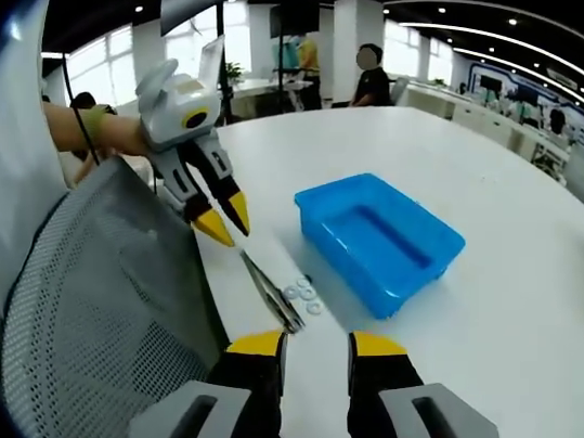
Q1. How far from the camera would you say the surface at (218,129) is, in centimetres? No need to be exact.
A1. 71

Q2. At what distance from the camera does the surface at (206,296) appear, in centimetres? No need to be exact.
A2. 25

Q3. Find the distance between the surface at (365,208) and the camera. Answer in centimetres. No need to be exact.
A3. 31

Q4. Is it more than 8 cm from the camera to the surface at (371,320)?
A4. Yes.

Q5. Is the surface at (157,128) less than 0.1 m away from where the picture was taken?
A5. No.

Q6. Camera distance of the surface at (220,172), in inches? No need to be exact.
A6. 9

